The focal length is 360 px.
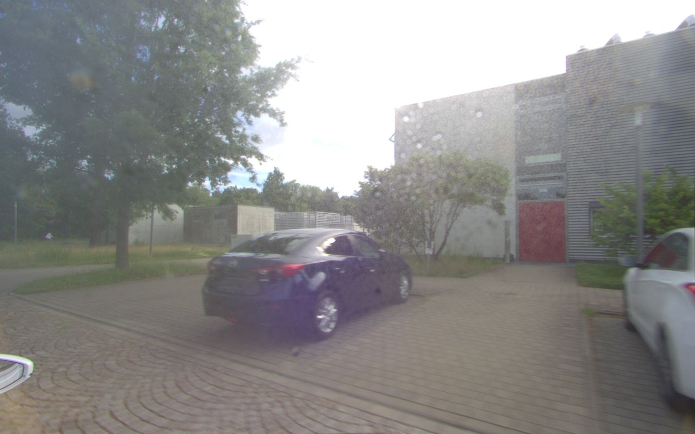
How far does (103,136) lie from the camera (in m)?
7.81

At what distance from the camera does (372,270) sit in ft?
19.2

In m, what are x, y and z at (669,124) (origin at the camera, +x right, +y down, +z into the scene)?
(12.05, -3.55, 13.30)

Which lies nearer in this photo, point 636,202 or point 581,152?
point 636,202

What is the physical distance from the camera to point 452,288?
858 cm

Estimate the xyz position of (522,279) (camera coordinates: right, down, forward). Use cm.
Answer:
(501, 152, 1016)

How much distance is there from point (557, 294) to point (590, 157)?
9.71 m

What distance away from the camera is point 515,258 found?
52.4 feet

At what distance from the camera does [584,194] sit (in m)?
14.7

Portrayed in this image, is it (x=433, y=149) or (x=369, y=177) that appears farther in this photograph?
(x=433, y=149)

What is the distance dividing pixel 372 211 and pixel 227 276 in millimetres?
7026

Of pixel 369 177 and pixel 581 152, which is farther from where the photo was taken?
pixel 581 152

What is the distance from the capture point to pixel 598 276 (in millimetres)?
9450

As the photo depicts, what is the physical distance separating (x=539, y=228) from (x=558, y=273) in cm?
468

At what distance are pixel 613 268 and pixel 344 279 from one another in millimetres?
10440

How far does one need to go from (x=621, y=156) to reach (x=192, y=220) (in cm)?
3609

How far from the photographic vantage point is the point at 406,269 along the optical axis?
7389 millimetres

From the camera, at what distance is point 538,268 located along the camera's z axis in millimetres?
12764

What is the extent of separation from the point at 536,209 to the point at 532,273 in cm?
544

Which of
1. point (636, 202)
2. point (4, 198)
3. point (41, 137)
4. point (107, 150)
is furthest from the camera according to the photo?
point (4, 198)

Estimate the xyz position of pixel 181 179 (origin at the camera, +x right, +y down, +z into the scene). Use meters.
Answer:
(-5.92, -1.50, 12.67)

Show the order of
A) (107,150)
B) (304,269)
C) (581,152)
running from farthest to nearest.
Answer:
(581,152)
(107,150)
(304,269)

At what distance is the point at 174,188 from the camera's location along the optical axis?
13608mm
